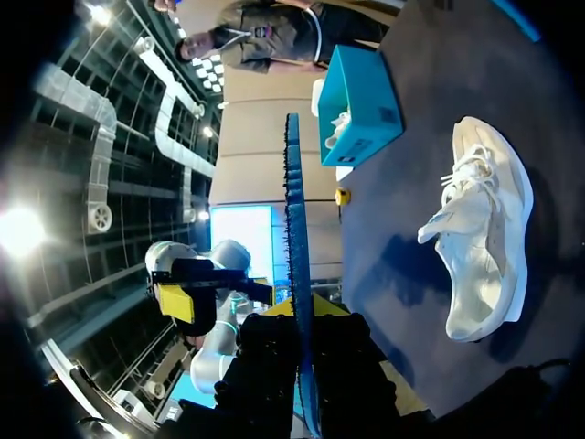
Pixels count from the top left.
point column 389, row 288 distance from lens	49.5 cm.
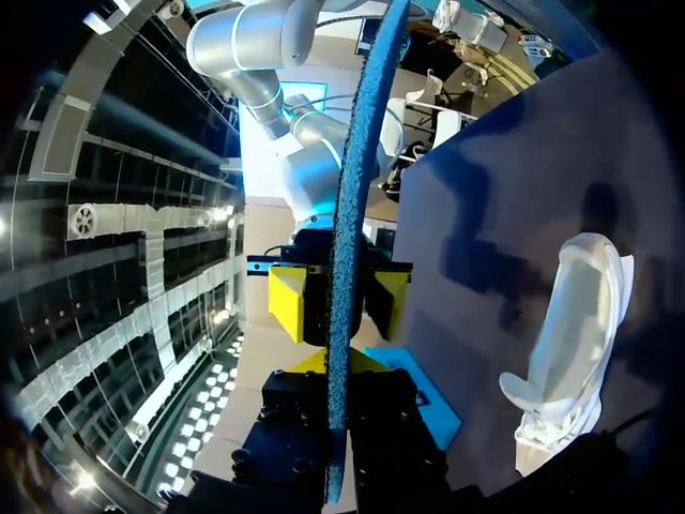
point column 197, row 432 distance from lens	352.4 cm.
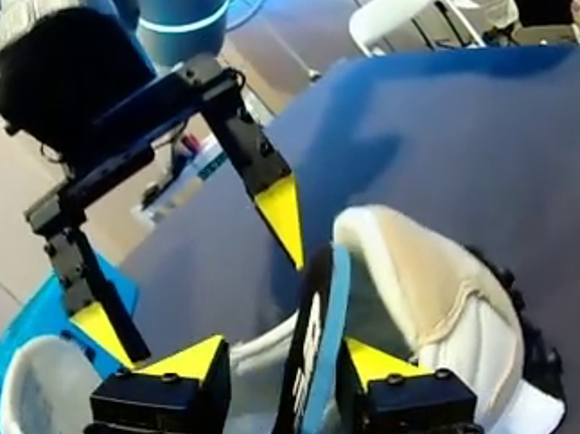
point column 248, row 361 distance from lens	15.2 cm.
